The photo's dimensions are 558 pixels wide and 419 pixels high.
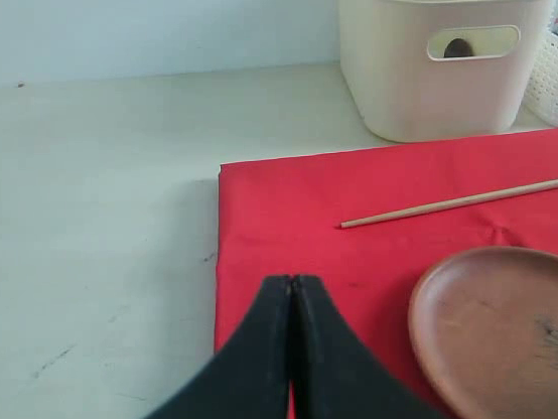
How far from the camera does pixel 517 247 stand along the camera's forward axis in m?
0.317

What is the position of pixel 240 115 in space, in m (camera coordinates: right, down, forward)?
(-0.043, -0.104, 0.542)

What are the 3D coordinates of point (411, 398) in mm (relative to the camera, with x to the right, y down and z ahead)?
(18, 26, 71)

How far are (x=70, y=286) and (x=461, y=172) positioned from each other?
12.40 inches

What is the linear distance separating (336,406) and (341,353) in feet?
0.052

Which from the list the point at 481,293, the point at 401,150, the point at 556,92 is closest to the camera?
the point at 481,293

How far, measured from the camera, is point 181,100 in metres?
0.577

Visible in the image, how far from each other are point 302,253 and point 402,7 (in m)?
0.214

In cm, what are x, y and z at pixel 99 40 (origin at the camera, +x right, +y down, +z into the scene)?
(-21.8, -20.5, 60.1)

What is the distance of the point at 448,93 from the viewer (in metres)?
0.441

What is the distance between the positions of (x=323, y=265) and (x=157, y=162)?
0.213m

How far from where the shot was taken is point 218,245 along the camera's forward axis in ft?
1.228

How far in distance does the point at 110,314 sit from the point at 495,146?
0.345m

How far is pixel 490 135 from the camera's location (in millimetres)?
450

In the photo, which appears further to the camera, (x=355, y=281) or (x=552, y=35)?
(x=552, y=35)

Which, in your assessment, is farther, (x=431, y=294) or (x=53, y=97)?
(x=53, y=97)

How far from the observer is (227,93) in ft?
1.933

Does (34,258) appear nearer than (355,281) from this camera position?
No

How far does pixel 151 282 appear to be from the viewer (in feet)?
1.141

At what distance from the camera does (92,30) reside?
59.3 centimetres

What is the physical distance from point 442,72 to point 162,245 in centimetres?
27.7

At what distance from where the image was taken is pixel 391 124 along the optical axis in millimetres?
469

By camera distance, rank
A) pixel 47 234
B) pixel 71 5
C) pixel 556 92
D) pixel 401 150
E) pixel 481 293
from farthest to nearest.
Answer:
pixel 71 5
pixel 556 92
pixel 401 150
pixel 47 234
pixel 481 293
